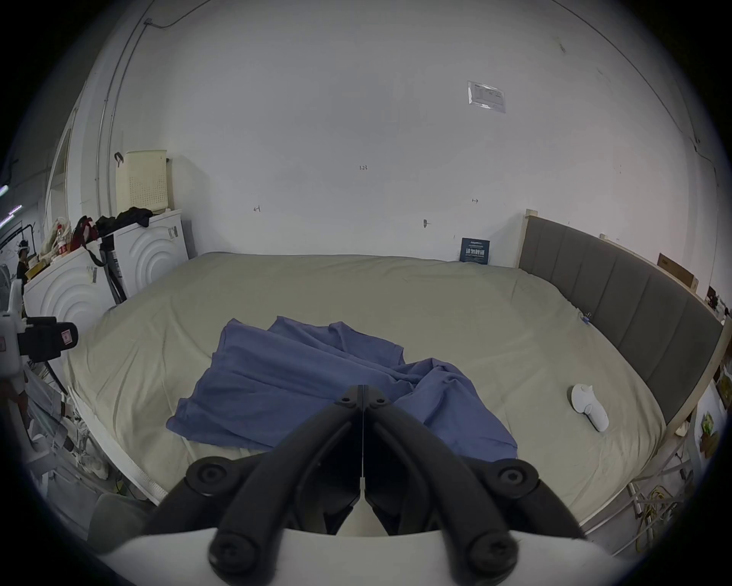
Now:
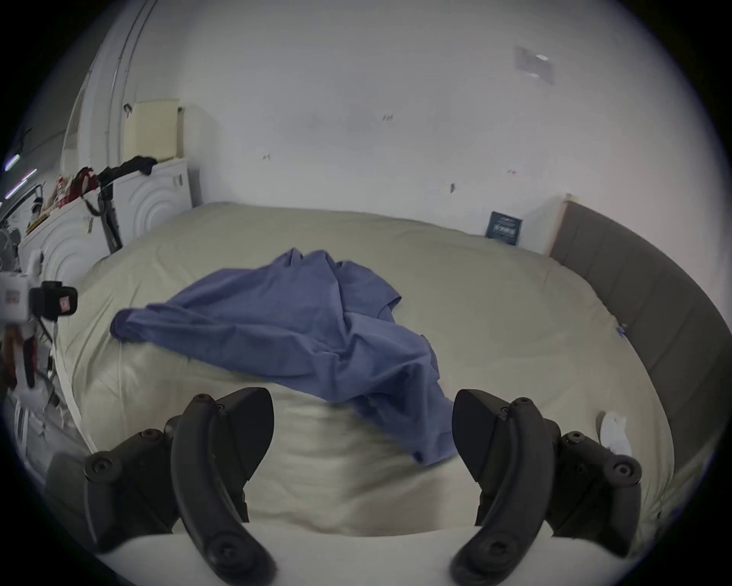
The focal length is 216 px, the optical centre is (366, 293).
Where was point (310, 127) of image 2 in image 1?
[295, 180]
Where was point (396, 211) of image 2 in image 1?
[378, 250]
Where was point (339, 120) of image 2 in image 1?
[321, 172]
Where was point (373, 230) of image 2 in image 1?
[363, 271]
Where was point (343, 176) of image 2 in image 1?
[329, 223]
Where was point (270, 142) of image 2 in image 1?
[259, 194]
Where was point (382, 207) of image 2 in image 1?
[365, 248]
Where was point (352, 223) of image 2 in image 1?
[343, 267]
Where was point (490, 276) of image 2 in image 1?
[464, 297]
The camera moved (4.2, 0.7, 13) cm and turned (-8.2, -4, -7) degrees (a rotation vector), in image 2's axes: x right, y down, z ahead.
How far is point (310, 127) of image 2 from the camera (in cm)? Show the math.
Match in image 1: (295, 180)
Lens distortion: too large to triangulate
Depth by eye ≈ 83.8 cm
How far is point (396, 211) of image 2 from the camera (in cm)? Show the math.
Match in image 1: (378, 250)
Lens distortion: small
Without the rotation = (378, 250) rotated by (8.2, 4, 7) degrees = (401, 219)
Disparity in y = 219 − 211 = 8 px, too small to triangulate
Depth by eye ≈ 99.5 cm
